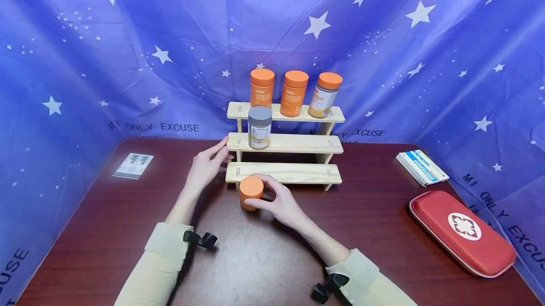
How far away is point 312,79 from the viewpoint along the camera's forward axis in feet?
1.617

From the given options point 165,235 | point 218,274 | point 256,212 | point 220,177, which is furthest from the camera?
point 220,177

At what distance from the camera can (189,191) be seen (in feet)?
1.325

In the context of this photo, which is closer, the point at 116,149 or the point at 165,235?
the point at 165,235

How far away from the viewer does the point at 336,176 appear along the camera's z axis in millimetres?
522

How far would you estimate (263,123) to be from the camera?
17.05 inches

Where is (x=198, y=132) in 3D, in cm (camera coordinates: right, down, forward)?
(-23.3, -7.6, 64.6)

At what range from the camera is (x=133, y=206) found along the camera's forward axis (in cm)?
47.6

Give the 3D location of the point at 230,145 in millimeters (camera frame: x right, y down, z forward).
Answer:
(-98, -22, 495)

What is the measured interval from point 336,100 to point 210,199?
0.463 metres

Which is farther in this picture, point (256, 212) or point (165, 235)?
point (256, 212)

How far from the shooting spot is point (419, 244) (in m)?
0.468

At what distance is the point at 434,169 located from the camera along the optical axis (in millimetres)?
592

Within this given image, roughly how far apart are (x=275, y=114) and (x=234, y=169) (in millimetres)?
191

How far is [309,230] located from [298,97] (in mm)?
318

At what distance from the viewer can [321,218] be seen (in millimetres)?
505

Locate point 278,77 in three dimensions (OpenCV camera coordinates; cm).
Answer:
(2.0, -20.5, 48.2)

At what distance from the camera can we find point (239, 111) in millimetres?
498

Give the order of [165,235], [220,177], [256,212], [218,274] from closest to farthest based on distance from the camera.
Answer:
[165,235] → [218,274] → [256,212] → [220,177]

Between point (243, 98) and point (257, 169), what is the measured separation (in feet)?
0.715

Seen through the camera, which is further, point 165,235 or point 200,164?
point 200,164

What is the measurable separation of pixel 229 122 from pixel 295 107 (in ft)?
0.764

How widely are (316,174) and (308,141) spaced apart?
3.99 inches
